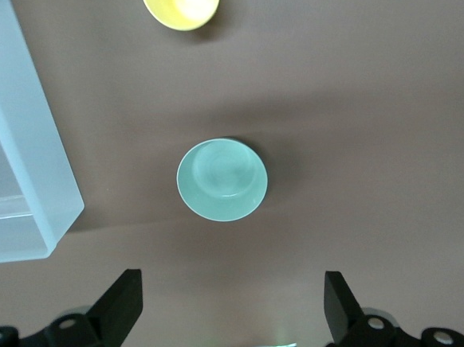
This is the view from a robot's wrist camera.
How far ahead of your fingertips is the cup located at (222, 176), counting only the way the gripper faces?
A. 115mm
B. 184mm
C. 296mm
C.
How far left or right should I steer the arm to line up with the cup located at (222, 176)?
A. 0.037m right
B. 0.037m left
B.
